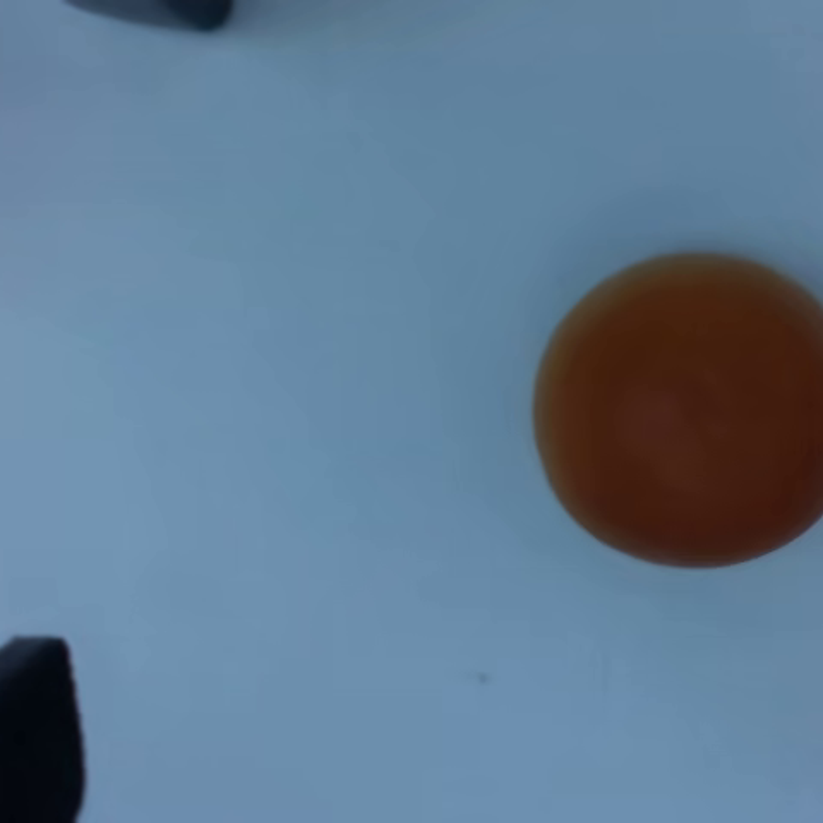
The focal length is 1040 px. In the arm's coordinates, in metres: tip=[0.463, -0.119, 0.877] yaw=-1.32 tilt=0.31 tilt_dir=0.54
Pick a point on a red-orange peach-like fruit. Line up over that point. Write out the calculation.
Red-orange peach-like fruit: pixel (698, 410)
Where the gripper would land: (486, 478)
Offset right in the image ≈ 0.043 m
Offset up in the image ≈ 0.022 m
Image right, in the arm's axes = (cos(yaw), sin(yaw)) = (cos(-1.32), sin(-1.32)) = (0.248, -0.969)
Image up, in the arm's axes = (-sin(yaw), cos(yaw)) = (0.969, 0.248)
Move = offset right · image right + offset up · image up = 0.043 · (0.248, -0.969) + 0.022 · (0.969, 0.248) = (0.032, -0.036) m
Target = tip + move = (0.463, -0.119) + (0.032, -0.036) = (0.495, -0.155) m
Length of the move = √(0.032² + (-0.036)²) = 0.048 m
Lined up before the move (within 0.02 m)? 0.048 ≥ 0.02, so no
